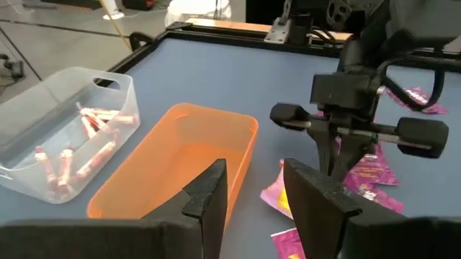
How far must the end effector move forward until its tips are level with the orange bin seen at [200, 134], in inches? A rough figure will do. Approximately 9 inches.
To grab the orange bin seen at [200, 134], do I steer left or right? Left, judging by the image.
